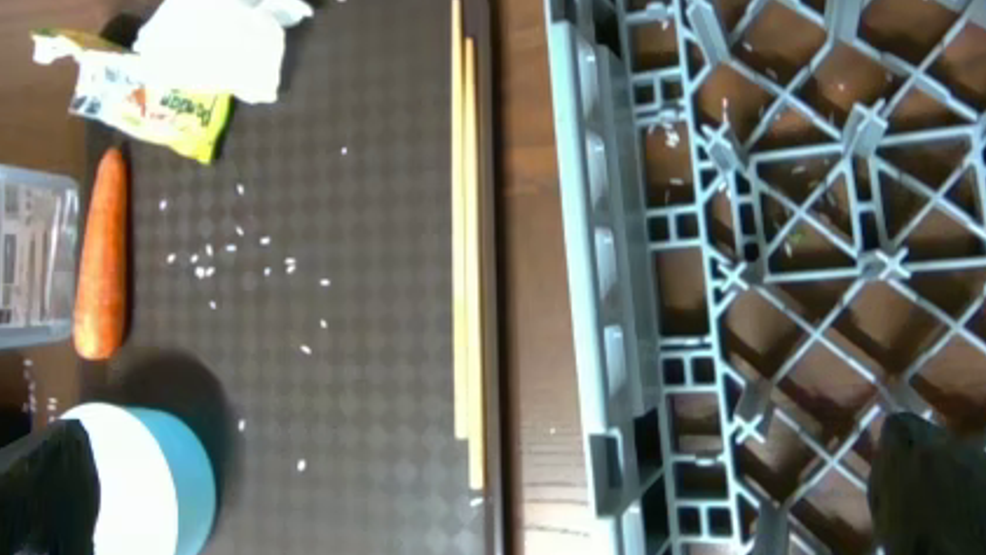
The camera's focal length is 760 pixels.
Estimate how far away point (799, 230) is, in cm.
33.9
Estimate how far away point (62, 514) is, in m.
0.09
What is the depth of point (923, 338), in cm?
32.0
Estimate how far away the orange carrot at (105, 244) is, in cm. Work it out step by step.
Actual size ≈ 13.9 cm
Edges: (97, 360), (112, 147)
Apparent size = √((112 − 97)² + (360 − 147)²) = 214 px
Distance from the camera = focal length × actual size ÷ apparent size = 760 × 13.9 ÷ 214 = 49.4 cm
